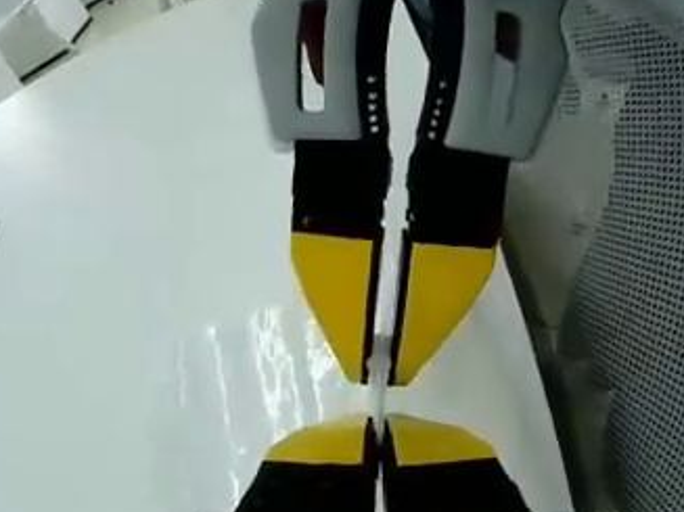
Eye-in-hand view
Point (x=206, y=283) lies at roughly 12.6 in from the camera.
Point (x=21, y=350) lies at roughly 13.5 in from the camera.
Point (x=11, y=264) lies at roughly 16.4 in from the camera.
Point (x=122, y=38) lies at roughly 27.1 in from the camera.
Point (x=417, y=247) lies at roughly 4.7 in from the camera.
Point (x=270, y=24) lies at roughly 3.8 in from the camera.
